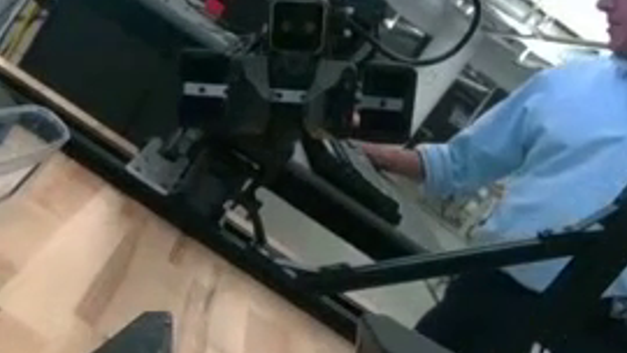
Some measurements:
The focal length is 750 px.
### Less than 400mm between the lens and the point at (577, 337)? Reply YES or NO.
NO

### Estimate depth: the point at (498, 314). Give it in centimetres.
Estimated at 79.6cm.

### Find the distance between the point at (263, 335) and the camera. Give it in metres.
Roughly 0.465m.

